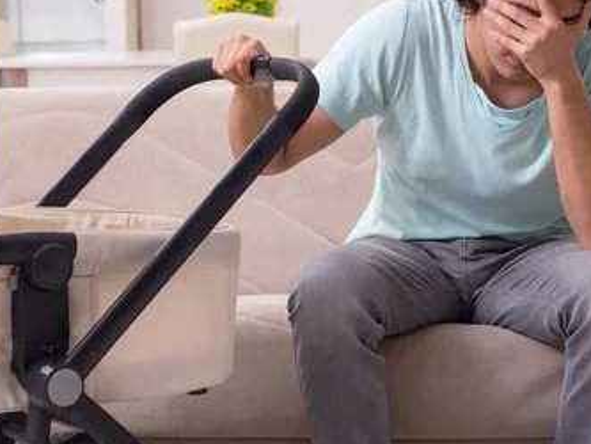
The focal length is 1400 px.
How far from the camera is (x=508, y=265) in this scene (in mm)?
1829

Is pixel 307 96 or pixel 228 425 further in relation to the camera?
pixel 228 425

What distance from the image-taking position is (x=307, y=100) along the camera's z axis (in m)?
1.44

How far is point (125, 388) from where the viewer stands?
4.61 feet

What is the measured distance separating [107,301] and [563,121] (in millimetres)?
602

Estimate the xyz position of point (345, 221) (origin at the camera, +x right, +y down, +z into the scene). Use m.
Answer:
(0.08, 0.00, 2.33)

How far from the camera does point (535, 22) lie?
5.38 ft

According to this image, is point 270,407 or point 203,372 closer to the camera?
point 203,372

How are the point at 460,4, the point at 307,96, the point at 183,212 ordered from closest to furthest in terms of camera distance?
the point at 307,96 < the point at 460,4 < the point at 183,212

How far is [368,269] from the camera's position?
67.6 inches

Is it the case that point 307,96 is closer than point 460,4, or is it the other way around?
point 307,96

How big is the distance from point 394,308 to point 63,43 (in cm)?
448

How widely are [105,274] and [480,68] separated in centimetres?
67

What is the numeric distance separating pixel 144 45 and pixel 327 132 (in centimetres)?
445

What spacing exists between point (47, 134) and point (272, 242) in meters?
0.42

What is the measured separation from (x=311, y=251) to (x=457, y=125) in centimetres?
55

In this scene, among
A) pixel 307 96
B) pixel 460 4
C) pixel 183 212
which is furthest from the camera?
pixel 183 212

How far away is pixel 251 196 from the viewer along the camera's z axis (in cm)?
233

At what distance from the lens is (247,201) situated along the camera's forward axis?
7.62 feet

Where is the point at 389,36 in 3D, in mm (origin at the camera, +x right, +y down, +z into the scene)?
(123, -243, 1835)

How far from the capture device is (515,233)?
187 centimetres

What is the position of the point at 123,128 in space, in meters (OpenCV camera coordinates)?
(-0.22, -0.12, 1.76)

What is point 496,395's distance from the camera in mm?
1781
